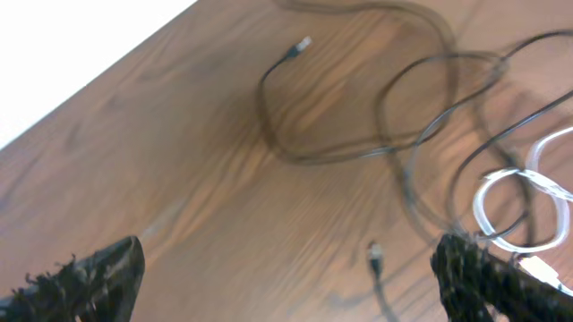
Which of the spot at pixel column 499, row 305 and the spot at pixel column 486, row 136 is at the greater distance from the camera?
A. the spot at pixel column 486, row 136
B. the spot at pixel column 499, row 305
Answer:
A.
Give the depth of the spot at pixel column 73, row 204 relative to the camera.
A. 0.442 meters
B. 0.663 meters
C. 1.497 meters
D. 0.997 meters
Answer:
A.
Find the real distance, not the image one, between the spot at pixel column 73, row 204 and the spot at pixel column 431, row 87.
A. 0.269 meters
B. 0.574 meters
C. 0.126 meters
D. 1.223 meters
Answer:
B.
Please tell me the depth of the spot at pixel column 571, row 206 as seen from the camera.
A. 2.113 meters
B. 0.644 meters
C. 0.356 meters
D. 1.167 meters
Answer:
C.
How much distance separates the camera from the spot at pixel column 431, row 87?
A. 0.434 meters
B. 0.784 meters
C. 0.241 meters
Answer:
A.
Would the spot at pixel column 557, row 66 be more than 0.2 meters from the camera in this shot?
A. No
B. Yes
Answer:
B.
